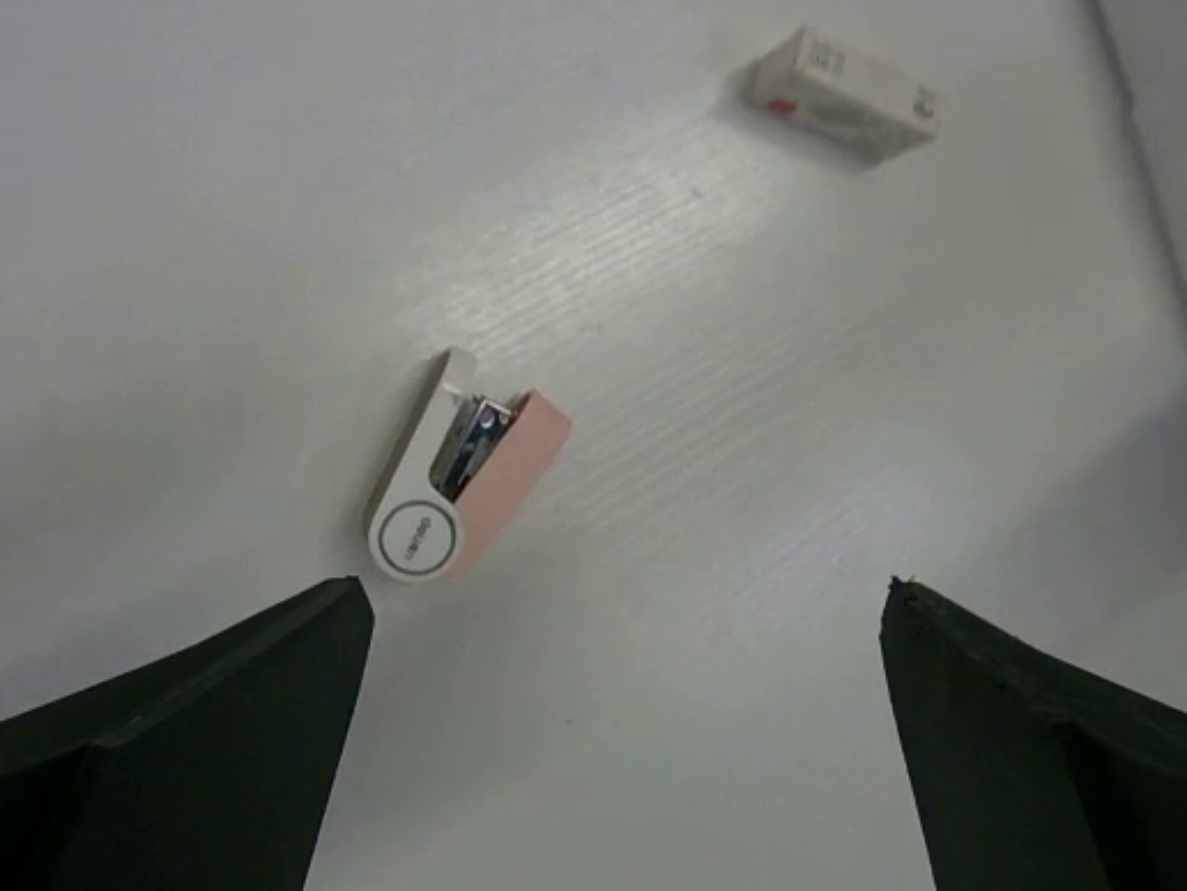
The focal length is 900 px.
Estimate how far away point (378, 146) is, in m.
0.257
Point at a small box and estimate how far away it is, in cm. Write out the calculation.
Pixel: (856, 97)
Endpoints: (764, 58), (936, 136)
Apparent size = sqrt((936 - 764)^2 + (136 - 58)^2) = 189 px
Physical size ≈ 6.0 cm
Distance = focal length * physical size / apparent size = 900 * 6.0 / 189 = 28.6 cm
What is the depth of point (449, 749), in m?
0.282
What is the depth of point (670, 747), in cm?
30.8
